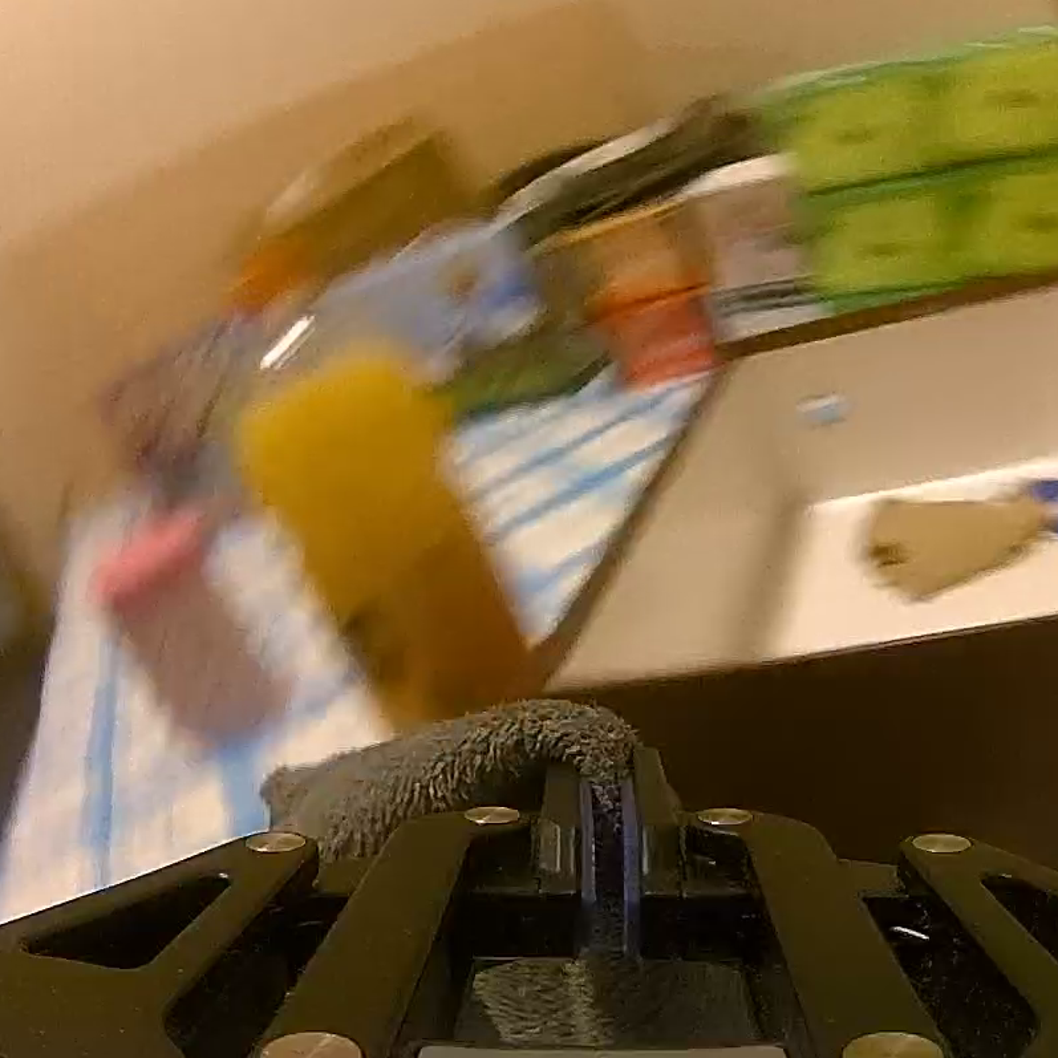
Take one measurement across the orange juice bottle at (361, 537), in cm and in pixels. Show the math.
Real size ≈ 6.9 cm
Endpoints: (307, 571), (449, 485)
Size in pixels = √((449 - 307)² + (571 - 485)²) = 166 px
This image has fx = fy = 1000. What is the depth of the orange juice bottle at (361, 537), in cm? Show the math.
Depth = focal length × real size / size in pixels = 1000 × 6.9 / 166 = 41.6 cm
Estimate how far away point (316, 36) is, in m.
1.73
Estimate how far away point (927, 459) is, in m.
0.58
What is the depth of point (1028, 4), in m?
1.09
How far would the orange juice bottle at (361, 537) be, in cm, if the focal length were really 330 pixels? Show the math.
Depth = focal length × real size / size in pixels = 330 × 6.9 / 166 = 13.7 cm
